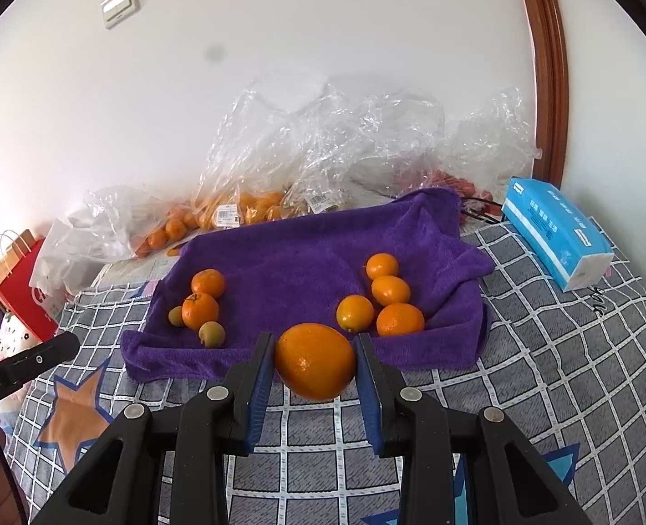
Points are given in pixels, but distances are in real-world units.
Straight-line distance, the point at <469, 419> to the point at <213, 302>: 26.9cm.
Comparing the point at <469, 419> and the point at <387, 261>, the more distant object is the point at <387, 261>.
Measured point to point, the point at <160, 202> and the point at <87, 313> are 23.1cm apart.
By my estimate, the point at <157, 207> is 41.8cm from the camera.
